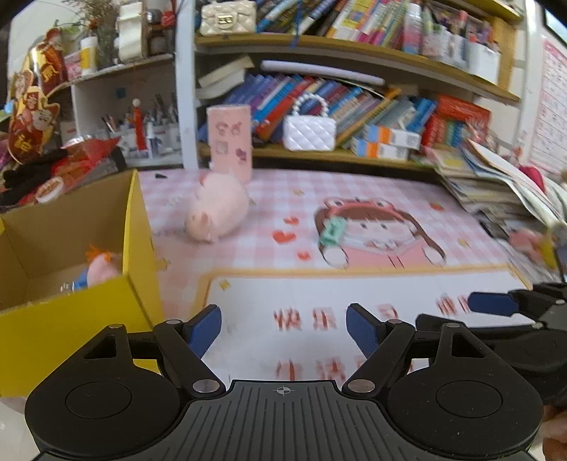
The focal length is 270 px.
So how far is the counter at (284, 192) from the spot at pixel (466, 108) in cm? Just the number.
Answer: 63
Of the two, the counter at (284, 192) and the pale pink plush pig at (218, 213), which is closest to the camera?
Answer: pale pink plush pig
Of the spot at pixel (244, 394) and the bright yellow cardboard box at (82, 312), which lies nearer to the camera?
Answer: spot at pixel (244, 394)
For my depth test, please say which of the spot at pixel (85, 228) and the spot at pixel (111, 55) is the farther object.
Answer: spot at pixel (111, 55)
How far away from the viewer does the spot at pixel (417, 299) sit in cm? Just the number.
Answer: 29
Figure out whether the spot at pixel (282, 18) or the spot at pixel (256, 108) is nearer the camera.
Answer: spot at pixel (282, 18)
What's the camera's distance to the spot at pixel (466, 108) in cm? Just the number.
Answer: 58
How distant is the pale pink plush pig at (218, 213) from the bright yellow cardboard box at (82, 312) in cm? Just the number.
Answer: 24
